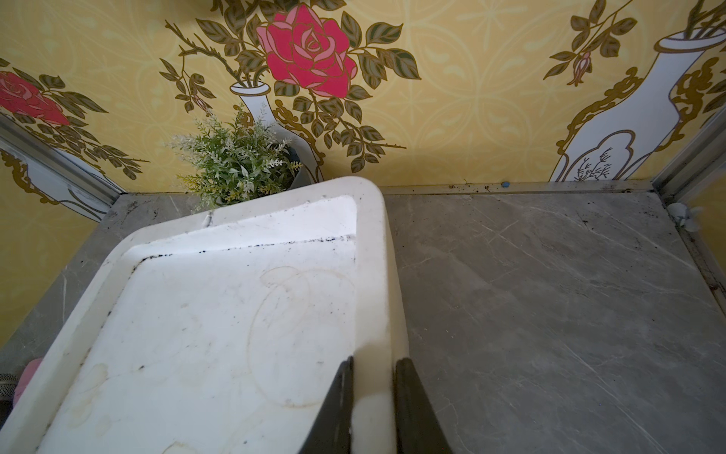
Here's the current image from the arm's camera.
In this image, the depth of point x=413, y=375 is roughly 84 millimetres.
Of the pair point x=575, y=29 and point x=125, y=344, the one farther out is point x=575, y=29.
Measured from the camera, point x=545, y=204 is 414 millimetres away.
